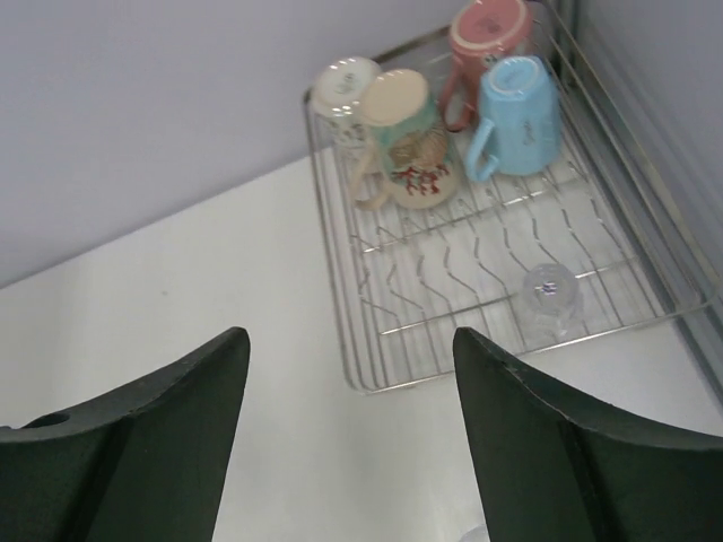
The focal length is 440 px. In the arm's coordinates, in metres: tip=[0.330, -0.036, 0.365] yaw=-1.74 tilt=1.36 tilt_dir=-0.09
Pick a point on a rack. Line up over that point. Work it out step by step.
Rack: at (415, 276)
Where the gripper would land: (481, 442)
Error right in the picture: about -0.055 m
Error up in the picture: about 0.191 m
Picture right, in the arm's axes = (cos(yaw), sin(yaw)) = (cos(-1.74), sin(-1.74)) = (-0.168, -0.986)
Picture up, in the arm's axes = (-sin(yaw), cos(yaw)) = (0.986, -0.168)
Move = error right * picture right + error up * picture up = -0.055 * (-0.168, -0.986) + 0.191 * (0.986, -0.168) = (0.198, 0.022) m
Goal = tip + move = (0.330, -0.036) + (0.198, 0.022) = (0.528, -0.014) m
Distance to move = sqrt(0.198^2 + 0.022^2) = 0.199 m
Lined up before moving (within 0.02 m)? 0.199 >= 0.02, so no
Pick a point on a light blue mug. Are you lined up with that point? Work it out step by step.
Light blue mug: at (517, 134)
Where the gripper would land: (481, 442)
Error right in the picture: about 0.084 m
Error up in the picture: about 0.284 m
Picture right, in the arm's axes = (cos(yaw), sin(yaw)) = (cos(-1.74), sin(-1.74)) = (-0.168, -0.986)
Picture up, in the arm's axes = (-sin(yaw), cos(yaw)) = (0.986, -0.168)
Move = error right * picture right + error up * picture up = 0.084 * (-0.168, -0.986) + 0.284 * (0.986, -0.168) = (0.266, -0.131) m
Goal = tip + move = (0.330, -0.036) + (0.266, -0.131) = (0.596, -0.167) m
Distance to move = sqrt(0.266^2 + (-0.131)^2) = 0.297 m
Lined up (within 0.02 m)? 0.297 >= 0.02, so no
